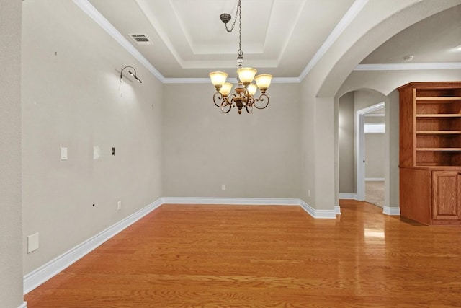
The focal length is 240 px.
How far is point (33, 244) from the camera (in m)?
1.991
